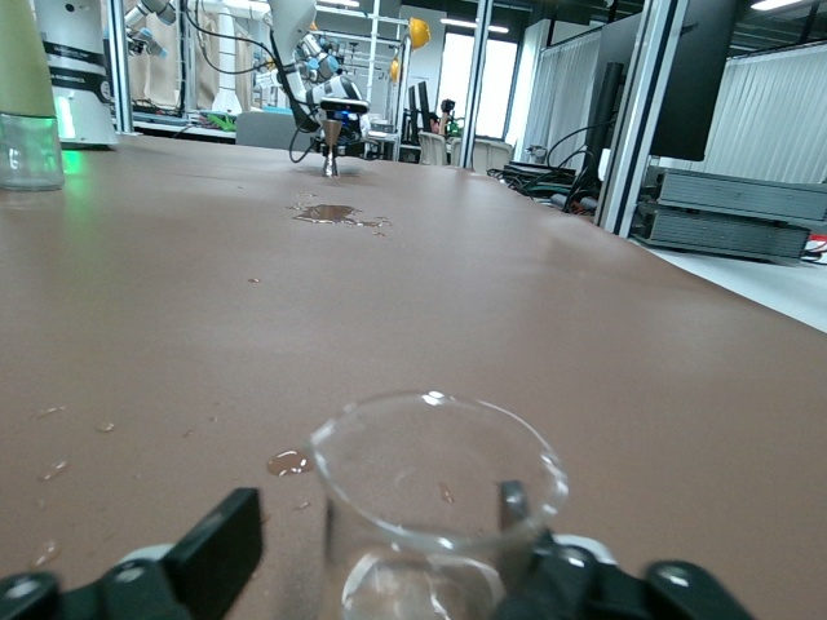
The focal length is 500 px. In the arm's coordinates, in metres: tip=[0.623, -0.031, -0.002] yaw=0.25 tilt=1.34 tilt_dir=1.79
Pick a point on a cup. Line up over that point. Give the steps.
Cup: pixel (432, 499)
Going straight down, the gripper lands at: (381, 511)
Error right in the picture: about 0.017 m
Error up in the picture: about 0.007 m
Picture right, in the arm's axes = (cos(yaw), sin(yaw)) = (cos(0.25), sin(0.25)) = (0.969, 0.247)
Picture up, in the arm's axes = (-sin(yaw), cos(yaw)) = (-0.247, 0.969)
Move = error right * picture right + error up * picture up = 0.017 * (0.969, 0.247) + 0.007 * (-0.247, 0.969) = (0.015, 0.011) m
Goal = tip + move = (0.623, -0.031) + (0.015, 0.011) = (0.638, -0.020) m
Length of the move = sqrt(0.015^2 + 0.011^2) = 0.019 m
Lined up to begin with (within 0.02 m)? 0.019 < 0.02, so yes
